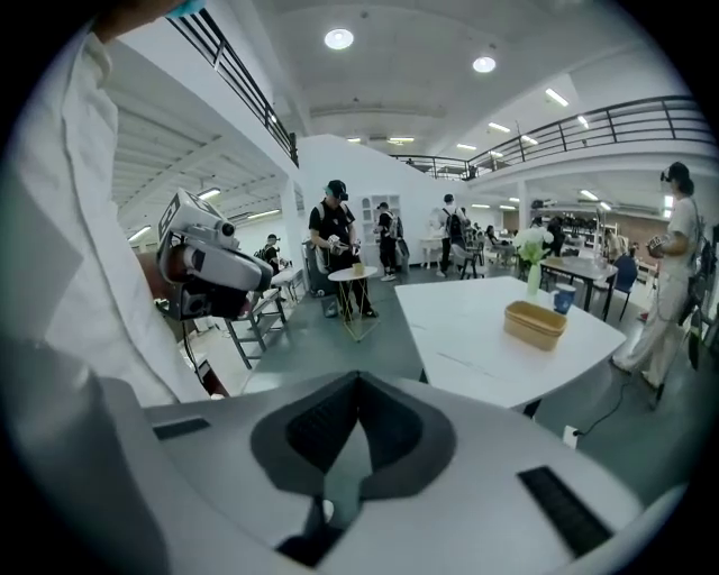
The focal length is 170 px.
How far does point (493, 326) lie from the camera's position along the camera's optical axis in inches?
16.55

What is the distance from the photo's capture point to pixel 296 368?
55.11 inches

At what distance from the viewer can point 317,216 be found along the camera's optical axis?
1.575 meters

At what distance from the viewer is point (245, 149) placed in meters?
1.582

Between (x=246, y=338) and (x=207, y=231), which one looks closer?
(x=207, y=231)

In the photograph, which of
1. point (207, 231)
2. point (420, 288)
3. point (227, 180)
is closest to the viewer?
point (207, 231)

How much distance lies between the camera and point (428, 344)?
0.402 m

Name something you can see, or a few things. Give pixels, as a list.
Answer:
- blue cup (563, 298)

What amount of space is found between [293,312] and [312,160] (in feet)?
11.883

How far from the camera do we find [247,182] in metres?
3.036

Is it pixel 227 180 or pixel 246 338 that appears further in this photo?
pixel 227 180

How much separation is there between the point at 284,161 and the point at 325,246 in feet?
7.844

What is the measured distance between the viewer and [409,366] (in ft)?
4.237

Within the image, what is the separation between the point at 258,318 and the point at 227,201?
3.661 meters

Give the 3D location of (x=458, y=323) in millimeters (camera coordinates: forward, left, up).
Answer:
(466, -295, -110)

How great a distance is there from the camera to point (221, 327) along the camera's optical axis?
2529 mm

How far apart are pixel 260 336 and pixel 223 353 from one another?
0.967 meters

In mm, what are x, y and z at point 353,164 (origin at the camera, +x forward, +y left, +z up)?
(3547, 192, 2960)
